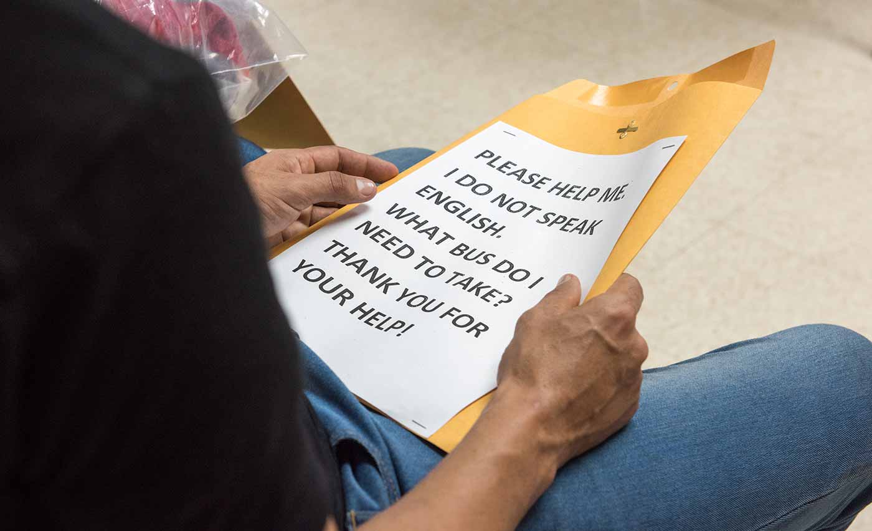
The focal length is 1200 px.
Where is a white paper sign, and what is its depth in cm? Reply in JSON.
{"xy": [455, 265], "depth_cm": 67.6}
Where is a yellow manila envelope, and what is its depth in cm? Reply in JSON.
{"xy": [623, 135], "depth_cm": 72.1}
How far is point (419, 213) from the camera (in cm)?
71.5
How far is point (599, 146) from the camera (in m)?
0.724
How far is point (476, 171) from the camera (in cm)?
73.9
